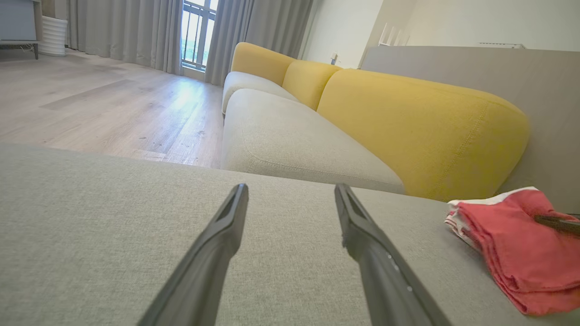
How much distance separates the camera from the garment seen at (521,245)? (Unit: centimetres) Round it. Answer in JSON.

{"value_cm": 29}

Checking: how far is the spot at (469,223) from my camera right now? (Unit: centimetres) Round it. Answer in JSON.

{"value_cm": 35}

So how far away from us is the spot at (411,106) in this picture? (Unit: centimetres) Round it. Answer in JSON.

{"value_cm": 82}

nearer the camera? the spot at (174,38) or the spot at (413,98)
Answer in JSON.

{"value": "spot at (413,98)"}

So is the spot at (123,72) further from the camera than 600 centimetres, would you say? Answer in JSON.

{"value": false}

Camera distance of the spot at (533,55)? (Unit: centimetres) Round it. Answer in JSON.

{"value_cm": 71}

Camera-to-spot at (72,21) range? (Unit: centimetres) Round it. Answer in JSON.

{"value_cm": 253}

how far apart the spot at (411,106) and the garment seen at (521,245)
(Unit: centimetres) Round it. Answer in JSON.

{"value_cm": 65}

